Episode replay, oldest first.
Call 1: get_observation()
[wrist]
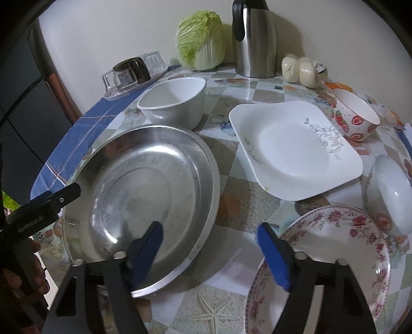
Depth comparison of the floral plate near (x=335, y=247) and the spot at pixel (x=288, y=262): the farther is the floral plate near (x=335, y=247).
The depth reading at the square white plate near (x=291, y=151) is 19.2 centimetres.
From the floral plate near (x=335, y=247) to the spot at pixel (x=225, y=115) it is 25.5 centimetres.
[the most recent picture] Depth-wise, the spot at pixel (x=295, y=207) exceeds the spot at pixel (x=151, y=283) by 5.0 centimetres.
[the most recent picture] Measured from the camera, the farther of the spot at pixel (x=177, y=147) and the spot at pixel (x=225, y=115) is the spot at pixel (x=225, y=115).
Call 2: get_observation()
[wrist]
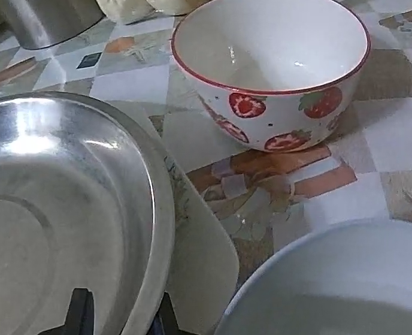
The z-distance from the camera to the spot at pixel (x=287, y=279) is 12.3 centimetres.
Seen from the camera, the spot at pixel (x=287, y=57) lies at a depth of 25.0 centimetres.
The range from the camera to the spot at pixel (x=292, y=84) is 25.3 centimetres.
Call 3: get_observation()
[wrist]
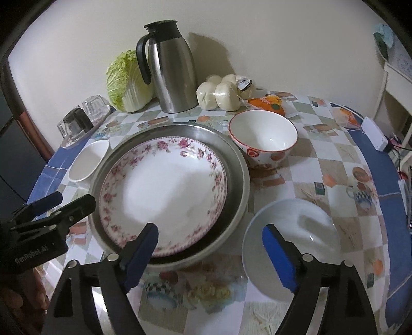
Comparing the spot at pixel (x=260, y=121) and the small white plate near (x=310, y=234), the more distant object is the spot at pixel (x=260, y=121).
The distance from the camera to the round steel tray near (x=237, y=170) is 20.1 centimetres.
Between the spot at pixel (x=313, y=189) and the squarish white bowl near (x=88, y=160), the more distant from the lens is the squarish white bowl near (x=88, y=160).
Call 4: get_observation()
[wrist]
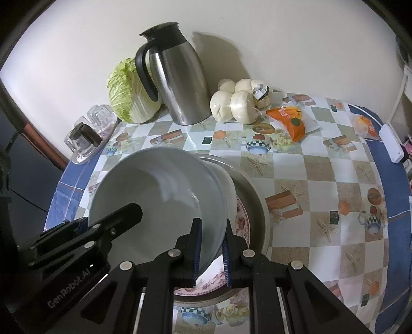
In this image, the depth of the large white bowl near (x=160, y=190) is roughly 14.9 centimetres.
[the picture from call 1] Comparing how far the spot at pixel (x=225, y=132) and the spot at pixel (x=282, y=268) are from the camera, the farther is the spot at pixel (x=225, y=132).
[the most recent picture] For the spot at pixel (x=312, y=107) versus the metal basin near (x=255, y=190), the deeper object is the spot at pixel (x=312, y=107).
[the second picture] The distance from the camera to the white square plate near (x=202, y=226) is 15.8 centimetres.
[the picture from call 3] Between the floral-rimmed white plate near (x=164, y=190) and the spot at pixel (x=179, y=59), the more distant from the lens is the spot at pixel (x=179, y=59).
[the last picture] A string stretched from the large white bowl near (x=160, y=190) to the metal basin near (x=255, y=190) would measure 13.2 centimetres.
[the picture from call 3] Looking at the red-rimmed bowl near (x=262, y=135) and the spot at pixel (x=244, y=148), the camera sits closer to the spot at pixel (x=244, y=148).
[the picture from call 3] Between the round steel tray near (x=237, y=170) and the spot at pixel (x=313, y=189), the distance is 14.0 centimetres.
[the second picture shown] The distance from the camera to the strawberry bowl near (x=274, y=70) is 25.6 centimetres.
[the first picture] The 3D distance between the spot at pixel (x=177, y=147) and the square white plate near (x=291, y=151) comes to 15.8 centimetres.
